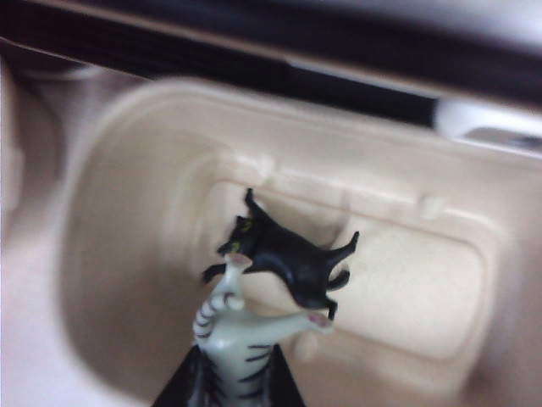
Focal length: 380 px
(1) please estimate depth for pixel x=344, y=212
(in cm) Roughly is fine.
Solution: ~17 cm
(2) I want to know how far pixel x=181, y=223 is from the camera. (in cm) Roughly is fine.
Solution: ~18 cm
(3) depth check: pixel x=58, y=25 beyond pixel x=221, y=206?
Solution: No
(4) Guess how far pixel x=326, y=334 is from the lens. (in cm) Roughly is fine.
Solution: ~17 cm
